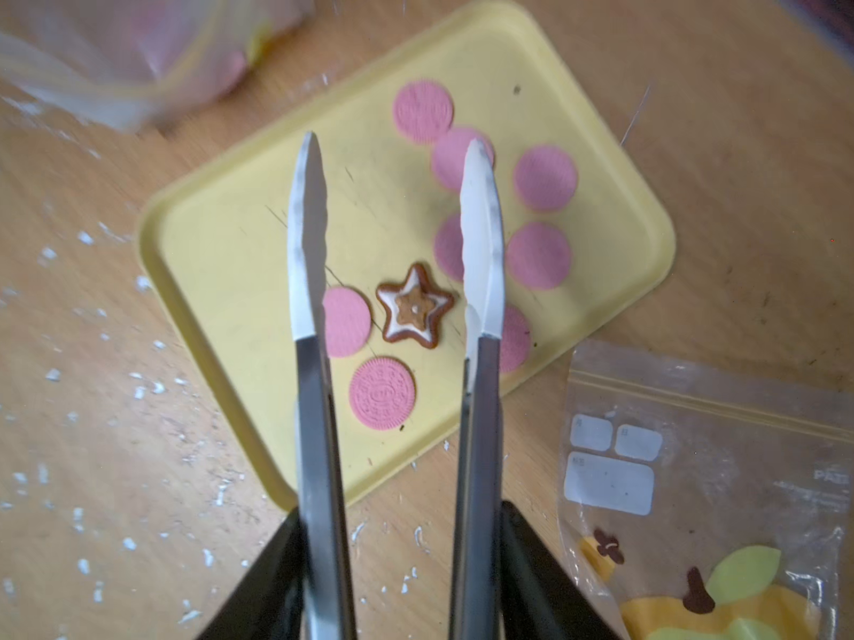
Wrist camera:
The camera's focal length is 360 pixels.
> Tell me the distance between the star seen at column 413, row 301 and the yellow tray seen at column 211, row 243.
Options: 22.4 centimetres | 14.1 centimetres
14.1 centimetres
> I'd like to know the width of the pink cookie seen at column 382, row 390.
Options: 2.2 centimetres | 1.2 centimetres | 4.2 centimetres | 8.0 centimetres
4.2 centimetres
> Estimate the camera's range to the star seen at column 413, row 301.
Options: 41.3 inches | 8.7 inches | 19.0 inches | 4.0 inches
8.7 inches
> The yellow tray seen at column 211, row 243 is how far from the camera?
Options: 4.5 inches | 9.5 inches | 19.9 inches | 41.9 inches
9.5 inches
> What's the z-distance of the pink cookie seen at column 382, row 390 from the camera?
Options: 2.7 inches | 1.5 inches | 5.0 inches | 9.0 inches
9.0 inches
